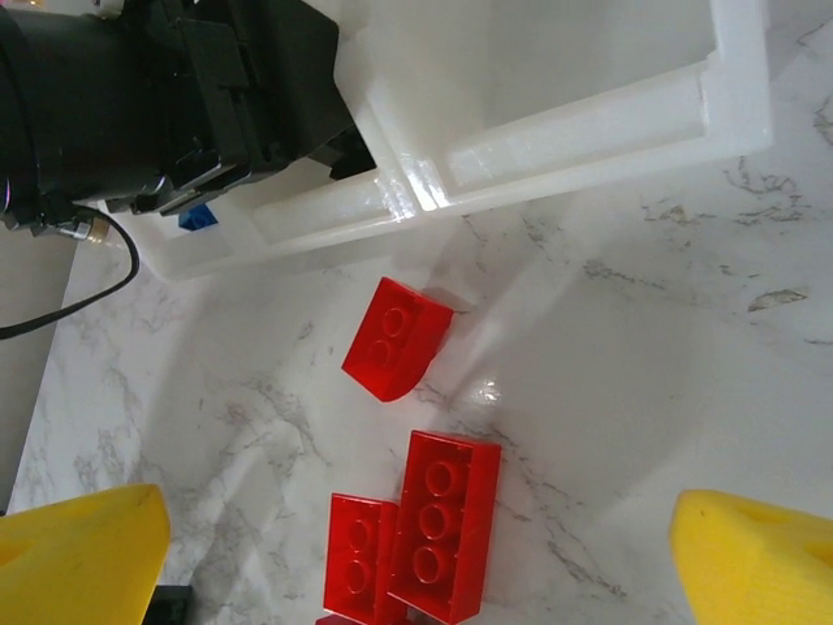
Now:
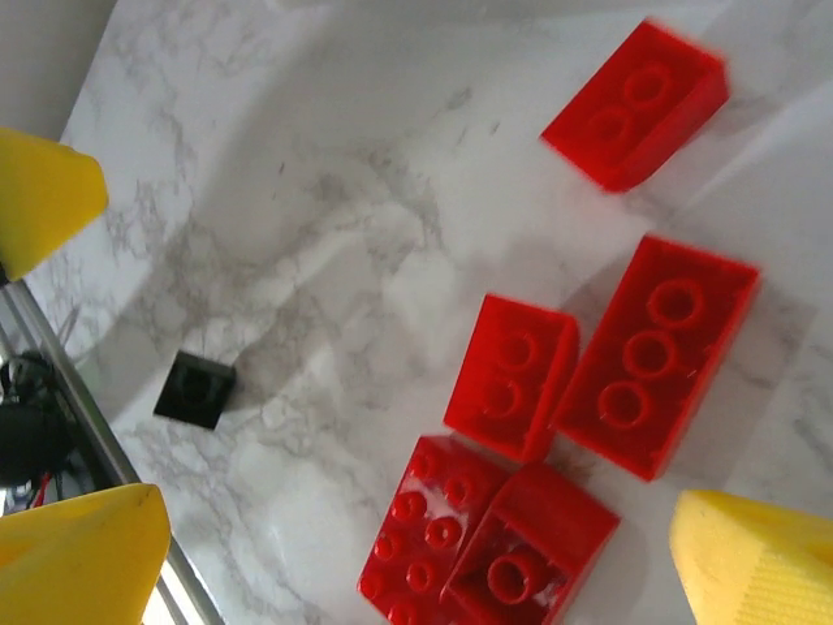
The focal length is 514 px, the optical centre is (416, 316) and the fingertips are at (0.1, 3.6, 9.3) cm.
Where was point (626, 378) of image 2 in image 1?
[425, 542]
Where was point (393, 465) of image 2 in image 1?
out of view
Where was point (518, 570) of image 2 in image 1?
out of view
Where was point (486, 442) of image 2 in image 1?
[351, 616]
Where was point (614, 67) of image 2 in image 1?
[374, 310]
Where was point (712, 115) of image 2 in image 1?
[449, 324]
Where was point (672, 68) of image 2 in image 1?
[405, 306]
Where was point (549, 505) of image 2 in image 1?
out of view
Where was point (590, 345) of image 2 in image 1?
[399, 521]
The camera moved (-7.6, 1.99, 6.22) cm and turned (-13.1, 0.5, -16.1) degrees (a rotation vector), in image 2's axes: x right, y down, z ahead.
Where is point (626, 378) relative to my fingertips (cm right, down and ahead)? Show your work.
Match in image 1: (425, 542)
Lens distortion: small
Corrected for the turn = (425, 542) rotated by (13.1, -0.5, 16.1) degrees = (377, 408)
Parallax in x = 377 − 626 = -249 px
Pixels from centre = 377 − 416 = -39 px
Depth = (focal length × move right − pixels from centre × move ahead) ÷ parallax = (514 × (-7.6) − (-39) × 6.22) ÷ (-249) = (-3906.4 − (-242.58)) ÷ (-249) = -3663.82 ÷ (-249) = 14.7 cm
Right of the camera = (x − centre x) × depth ÷ focal length = (626 − 416) × 14.7 ÷ 514 = 6.0 cm
Down from the camera = (y − centre y) × depth ÷ focal length = (378 − 316) × 14.7 ÷ 514 = 1.8 cm
Offset = (right, down, depth) − fingertips = (6.0, 1.8, 14.7) − (0.1, 3.6, 9.3) = (5.9, -1.8, 5.4) cm
Would closing now pinch that exact spot? no
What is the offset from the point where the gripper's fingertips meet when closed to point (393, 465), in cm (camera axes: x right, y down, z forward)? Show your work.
Match in image 1: out of view, so can't triangulate
Depth ≈ 21.1 cm
Right of the camera = (x − centre x) × depth ÷ focal length = (393 − 416) × 21.1 ÷ 514 = -0.9 cm
Down from the camera = (y − centre y) × depth ÷ focal length = (465 − 316) × 21.1 ÷ 514 = 6.1 cm
Offset = (right, down, depth) − fingertips = (-0.9, 6.1, 21.1) − (0.1, 3.6, 9.3) = (-1.0, 2.5, 11.8) cm
Would closing now pinch that exact spot? no
